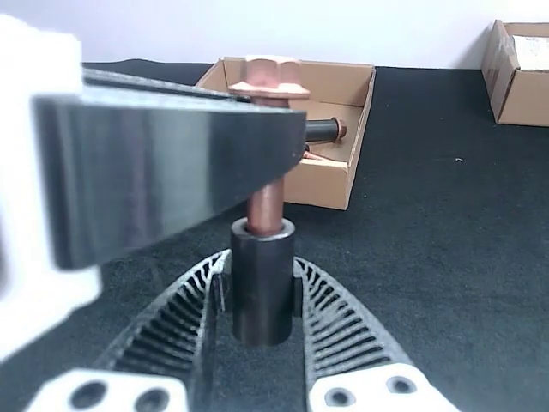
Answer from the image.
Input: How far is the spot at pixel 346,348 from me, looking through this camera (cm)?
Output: 9.1
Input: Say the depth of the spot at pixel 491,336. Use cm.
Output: 20.4
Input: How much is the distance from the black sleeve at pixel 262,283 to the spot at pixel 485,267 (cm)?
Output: 17.9
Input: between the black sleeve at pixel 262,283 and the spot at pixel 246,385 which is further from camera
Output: spot at pixel 246,385
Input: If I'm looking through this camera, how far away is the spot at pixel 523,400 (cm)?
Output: 17.9
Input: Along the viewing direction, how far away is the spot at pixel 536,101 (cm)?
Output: 31.1
